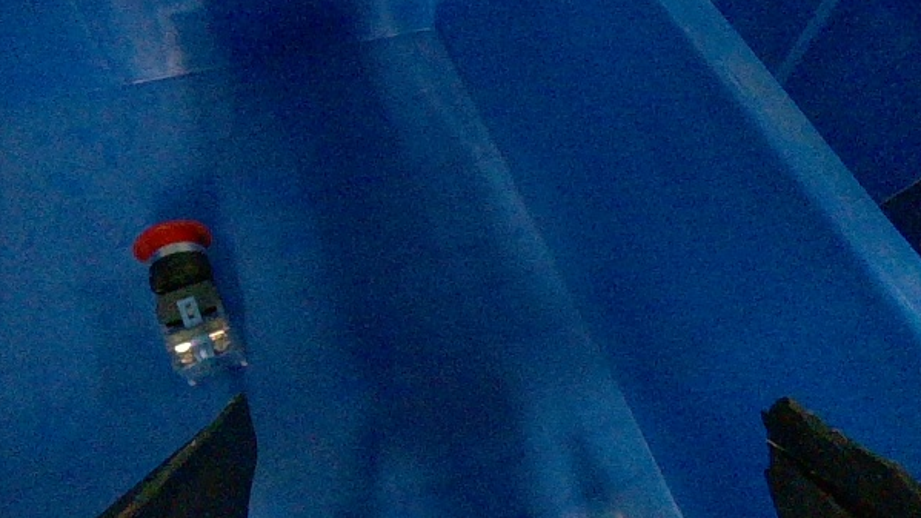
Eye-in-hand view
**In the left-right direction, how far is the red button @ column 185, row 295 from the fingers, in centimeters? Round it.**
14 centimeters left or so.

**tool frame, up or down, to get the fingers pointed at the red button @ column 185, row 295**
Go down.

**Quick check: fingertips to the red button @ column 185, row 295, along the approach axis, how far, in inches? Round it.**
7 inches ahead.

